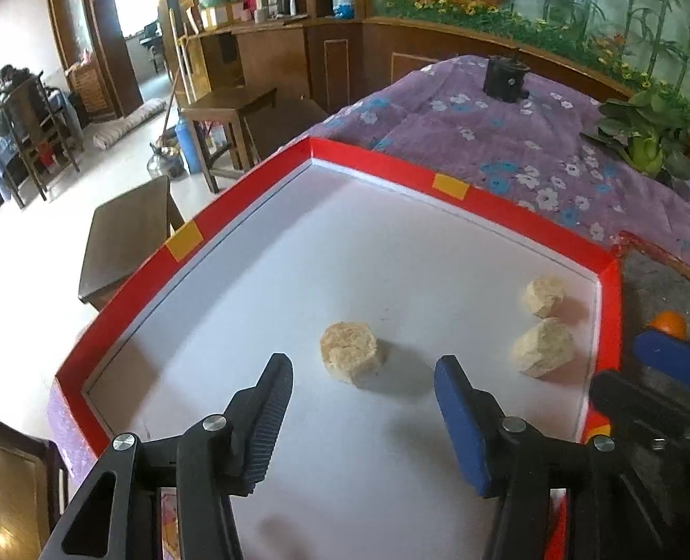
* **the spot at [455, 346] depth:** 16.0 centimetres
* **closer: the spot at [501, 187] or the spot at [591, 82]:** The spot at [501, 187]
* **depth margin the spot at [209, 168] over the spot at [172, 421]:** 128.2 centimetres
* **range to the spot at [411, 151]:** 28.4 centimetres
* **depth at the spot at [261, 399]:** 8.9 centimetres
